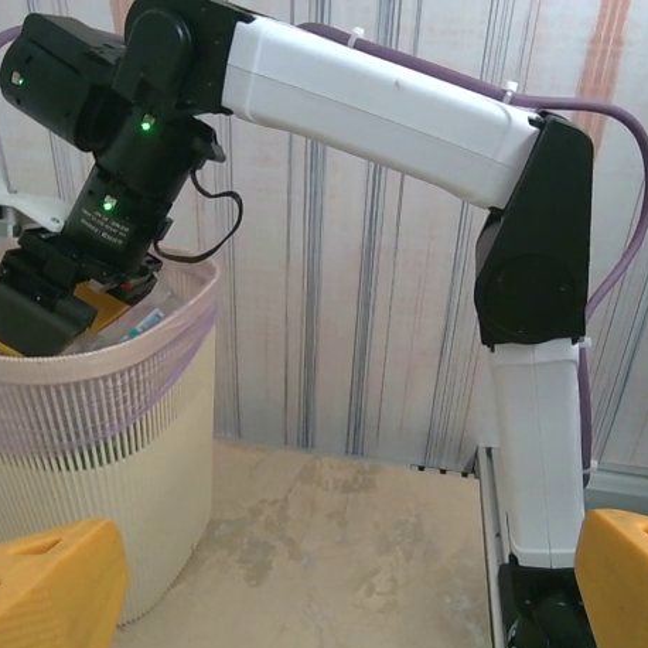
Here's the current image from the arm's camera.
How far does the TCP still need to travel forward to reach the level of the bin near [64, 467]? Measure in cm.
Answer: 24.8 centimetres.
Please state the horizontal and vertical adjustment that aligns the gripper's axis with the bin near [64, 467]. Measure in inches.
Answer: 8.1 inches left and 7.5 inches down.
